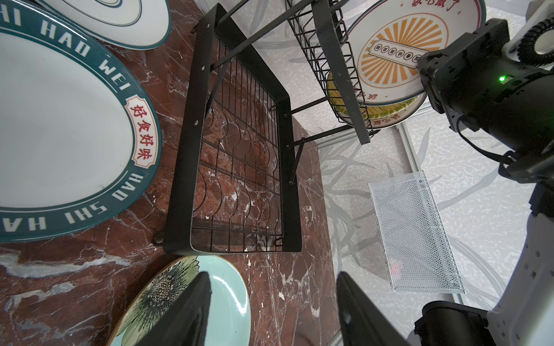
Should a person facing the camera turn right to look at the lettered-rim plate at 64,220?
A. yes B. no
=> A
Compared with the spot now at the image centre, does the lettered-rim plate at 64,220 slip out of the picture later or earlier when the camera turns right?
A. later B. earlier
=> B
